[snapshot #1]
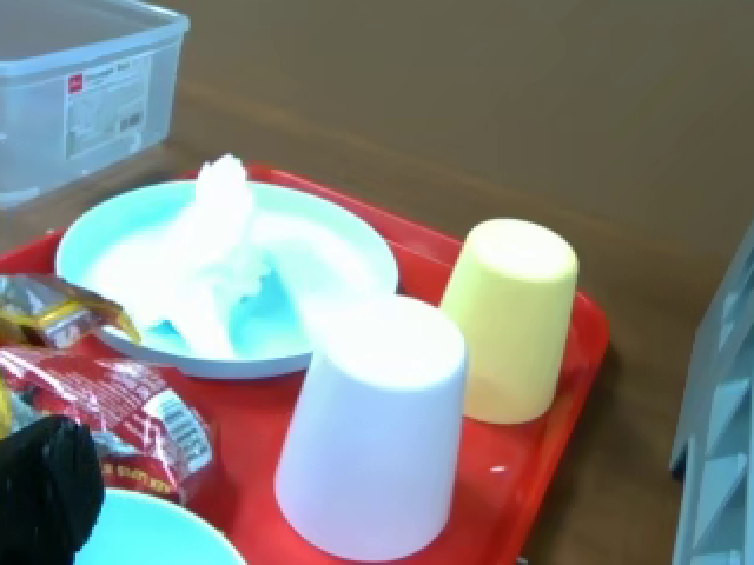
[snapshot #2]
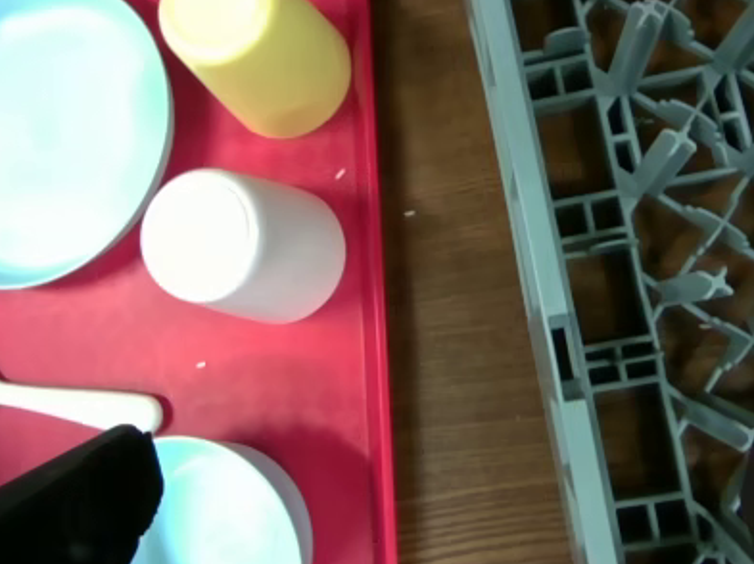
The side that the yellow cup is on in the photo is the left.
